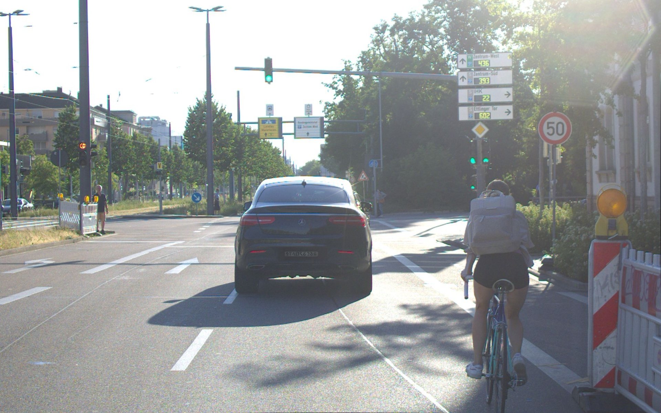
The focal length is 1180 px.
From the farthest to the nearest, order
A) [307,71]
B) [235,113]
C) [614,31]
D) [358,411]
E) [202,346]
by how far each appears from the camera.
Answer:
[235,113], [307,71], [614,31], [202,346], [358,411]

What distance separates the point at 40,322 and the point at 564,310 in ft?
21.5

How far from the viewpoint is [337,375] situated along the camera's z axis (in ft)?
32.0

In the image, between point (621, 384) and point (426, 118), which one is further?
point (426, 118)

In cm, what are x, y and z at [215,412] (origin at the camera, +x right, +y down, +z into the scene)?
(-78, 144, 815)

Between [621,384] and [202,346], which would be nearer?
[621,384]

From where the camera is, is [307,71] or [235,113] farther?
[235,113]

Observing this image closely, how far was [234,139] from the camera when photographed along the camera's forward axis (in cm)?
7569

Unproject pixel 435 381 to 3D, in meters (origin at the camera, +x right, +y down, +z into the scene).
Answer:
(0.86, 1.43, 9.50)

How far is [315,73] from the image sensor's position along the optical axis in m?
39.5

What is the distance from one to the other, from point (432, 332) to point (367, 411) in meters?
4.70

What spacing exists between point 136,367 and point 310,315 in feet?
14.9

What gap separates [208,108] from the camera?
76401 millimetres

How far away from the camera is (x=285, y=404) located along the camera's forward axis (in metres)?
8.38

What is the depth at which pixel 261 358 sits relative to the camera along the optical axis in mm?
10810

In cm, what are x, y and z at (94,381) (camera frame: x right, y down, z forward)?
(-187, 143, 945)

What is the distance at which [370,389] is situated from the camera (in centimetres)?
915

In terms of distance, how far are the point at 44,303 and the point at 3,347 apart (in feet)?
15.3

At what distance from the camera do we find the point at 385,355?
36.5 feet

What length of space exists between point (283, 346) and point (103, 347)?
1752 mm

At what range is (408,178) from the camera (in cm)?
7562

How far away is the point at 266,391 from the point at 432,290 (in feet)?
31.0

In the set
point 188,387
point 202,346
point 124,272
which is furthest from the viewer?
point 124,272
